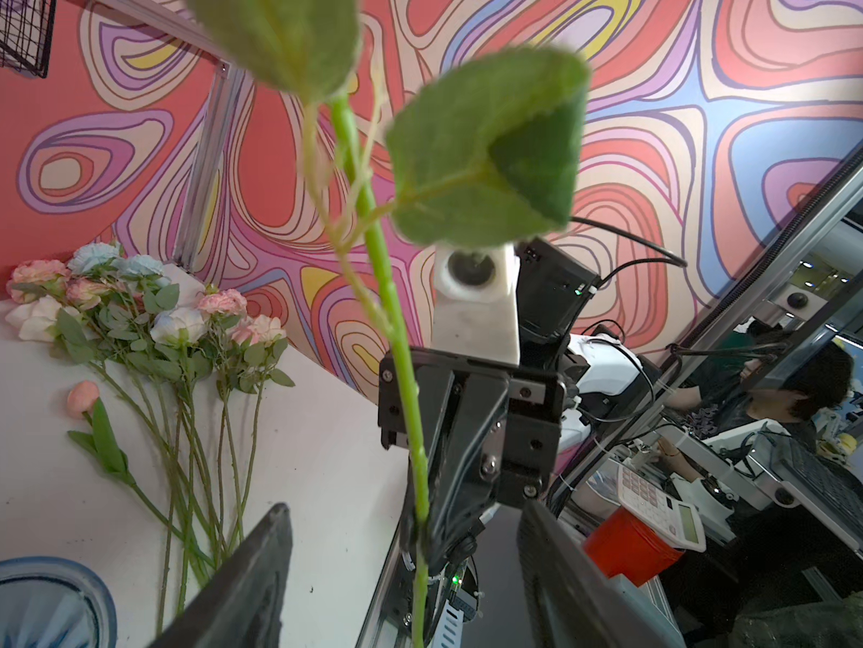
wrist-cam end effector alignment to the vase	left: 20 cm, then down: 14 cm
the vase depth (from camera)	20 cm
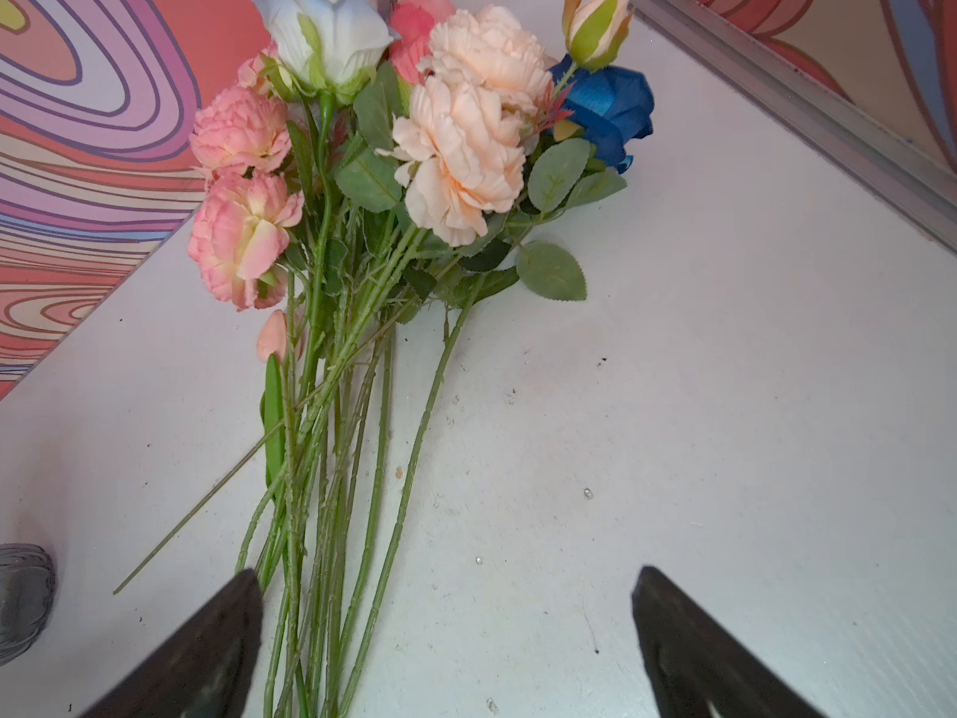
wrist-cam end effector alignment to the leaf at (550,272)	right: 8 cm, then up: 1 cm
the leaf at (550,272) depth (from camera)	27 cm
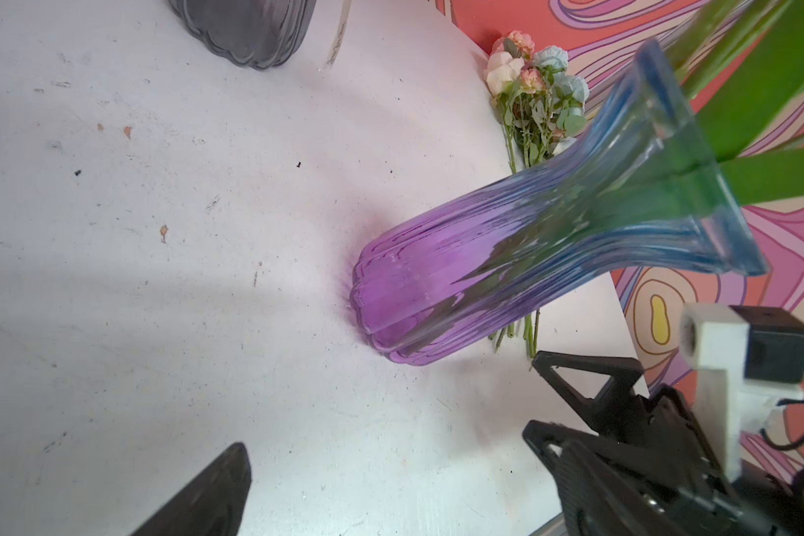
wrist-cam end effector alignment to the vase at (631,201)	right: 9 cm, then up: 5 cm
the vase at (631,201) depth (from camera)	13 cm
